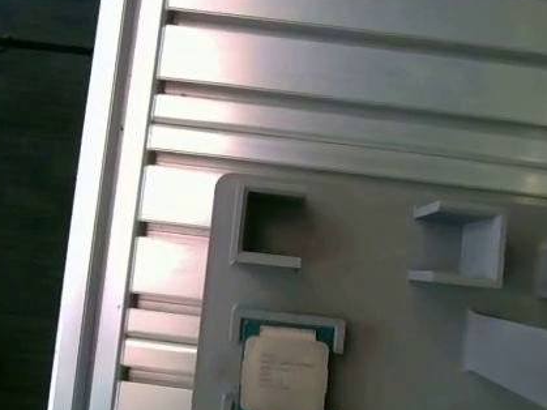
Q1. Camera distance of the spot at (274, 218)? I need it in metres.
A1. Close to 0.28 metres.

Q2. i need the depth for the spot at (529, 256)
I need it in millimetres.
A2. Approximately 281 millimetres.

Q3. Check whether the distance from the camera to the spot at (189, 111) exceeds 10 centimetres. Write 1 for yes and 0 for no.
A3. 1

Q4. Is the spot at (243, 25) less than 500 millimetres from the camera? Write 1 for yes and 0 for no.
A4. 1

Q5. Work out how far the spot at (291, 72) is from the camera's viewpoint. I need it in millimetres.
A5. It's roughly 294 millimetres from the lens.

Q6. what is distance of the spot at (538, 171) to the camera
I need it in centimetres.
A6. That's 29 centimetres.

